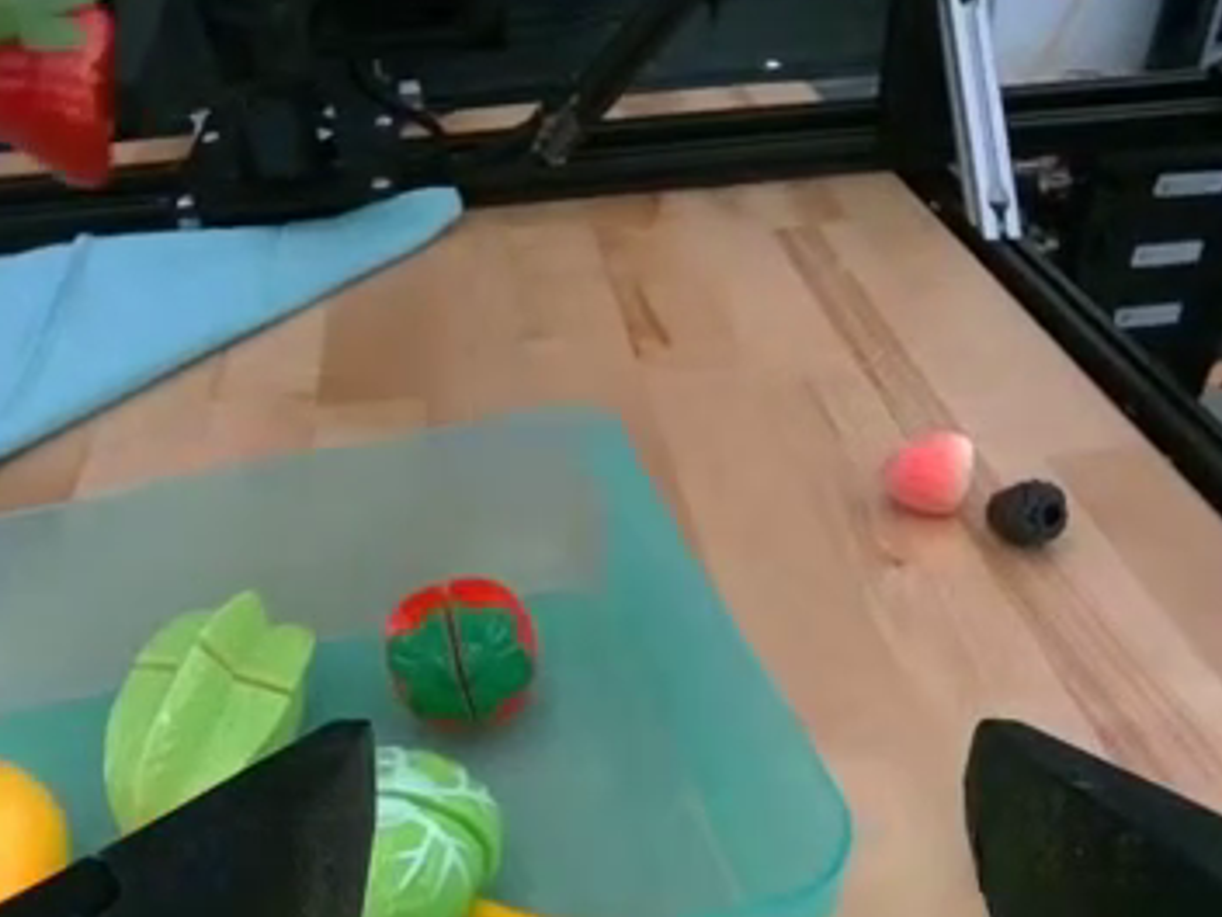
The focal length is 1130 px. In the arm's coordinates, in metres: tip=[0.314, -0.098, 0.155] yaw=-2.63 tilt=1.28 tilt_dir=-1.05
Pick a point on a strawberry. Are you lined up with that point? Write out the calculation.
Strawberry: pixel (29, 36)
Where the gripper would land if it went straight down: below the picture
Error right in the picture ≈ -0.111 m
Error up in the picture ≈ 0.152 m
Picture right, in the arm's axes = (cos(yaw), sin(yaw)) = (cos(-2.63), sin(-2.63)) = (-0.872, -0.490)
Picture up, in the arm's axes = (-sin(yaw), cos(yaw)) = (0.490, -0.872)
Move = error right × picture right + error up × picture up = -0.111 × (-0.872, -0.490) + 0.152 × (0.490, -0.872) = (0.171, -0.078) m
New position = tip + move = (0.314, -0.098) + (0.171, -0.078) = (0.485, -0.176) m
Distance to move = √(0.171² + (-0.078)²) = 0.188 m
Lined up (within 0.02 m)? 0.188 ≥ 0.02, so no
